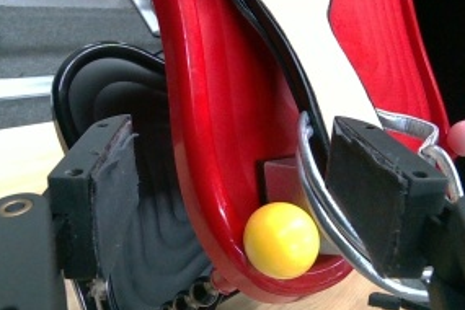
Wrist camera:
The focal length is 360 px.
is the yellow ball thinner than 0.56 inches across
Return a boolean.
false
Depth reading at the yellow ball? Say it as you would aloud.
six inches
